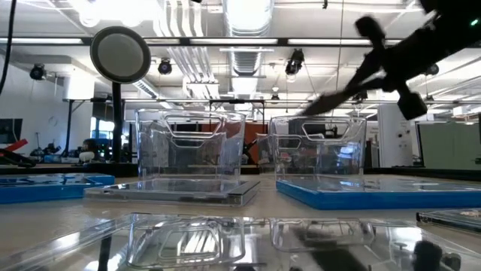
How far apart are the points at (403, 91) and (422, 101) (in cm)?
2.9
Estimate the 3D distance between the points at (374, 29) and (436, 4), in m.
0.08
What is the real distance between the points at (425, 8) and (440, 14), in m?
0.07
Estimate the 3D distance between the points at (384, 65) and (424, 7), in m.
0.09
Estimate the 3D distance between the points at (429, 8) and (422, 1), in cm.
1.5
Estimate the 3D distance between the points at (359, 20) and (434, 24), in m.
0.10
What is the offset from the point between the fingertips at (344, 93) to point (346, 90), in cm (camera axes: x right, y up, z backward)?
-0.1, 0.4, 1.2
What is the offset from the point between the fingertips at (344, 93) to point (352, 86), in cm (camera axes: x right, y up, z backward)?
0.5, 0.9, 2.0
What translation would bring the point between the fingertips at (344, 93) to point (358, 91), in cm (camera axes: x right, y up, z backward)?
1.1, -0.2, 3.3
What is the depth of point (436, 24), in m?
0.34
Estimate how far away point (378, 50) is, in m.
0.40
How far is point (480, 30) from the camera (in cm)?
31.8
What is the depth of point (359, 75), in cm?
42.4
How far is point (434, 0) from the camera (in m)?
0.33
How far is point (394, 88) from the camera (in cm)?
40.1
